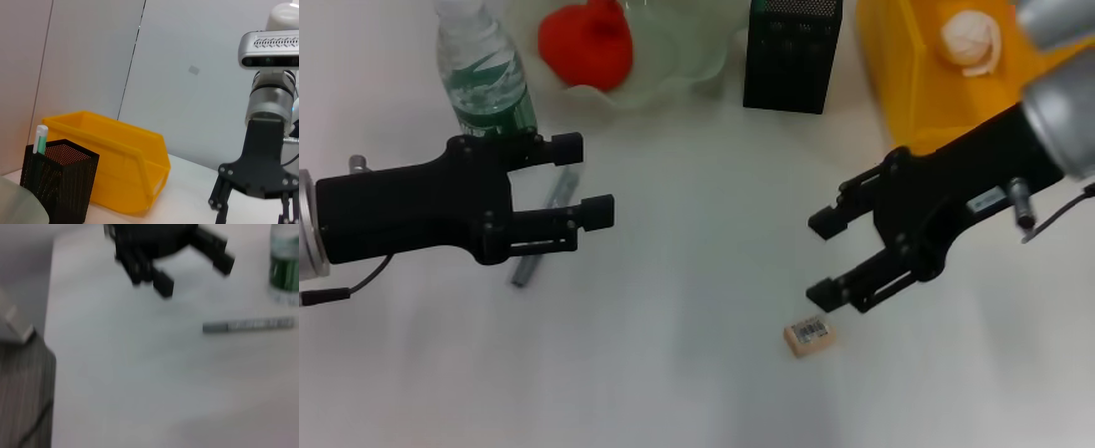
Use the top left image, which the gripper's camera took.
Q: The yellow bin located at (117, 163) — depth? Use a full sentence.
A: In this image, the depth of the yellow bin located at (117, 163) is roughly 45.6 cm.
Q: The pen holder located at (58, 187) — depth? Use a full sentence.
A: In this image, the depth of the pen holder located at (58, 187) is roughly 35.4 cm.
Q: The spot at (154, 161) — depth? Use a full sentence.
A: In this image, the depth of the spot at (154, 161) is roughly 57.3 cm.
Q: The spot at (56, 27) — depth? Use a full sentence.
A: In this image, the depth of the spot at (56, 27) is roughly 52.5 cm.
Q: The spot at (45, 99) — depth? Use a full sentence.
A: In this image, the depth of the spot at (45, 99) is roughly 55.3 cm.
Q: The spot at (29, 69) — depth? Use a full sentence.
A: In this image, the depth of the spot at (29, 69) is roughly 49.1 cm.
